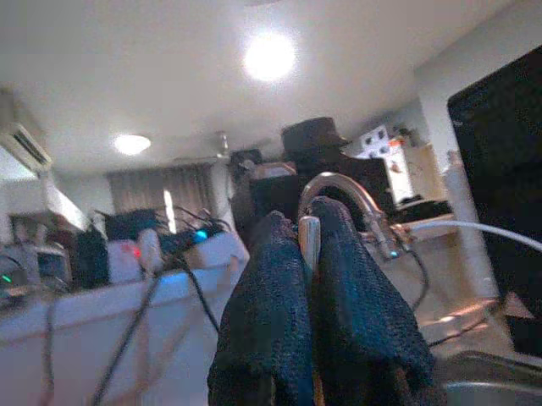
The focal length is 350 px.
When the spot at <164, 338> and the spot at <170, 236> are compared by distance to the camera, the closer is the spot at <164, 338>.
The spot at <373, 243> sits 37.0cm from the camera.
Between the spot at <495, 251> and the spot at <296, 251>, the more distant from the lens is the spot at <495, 251>.
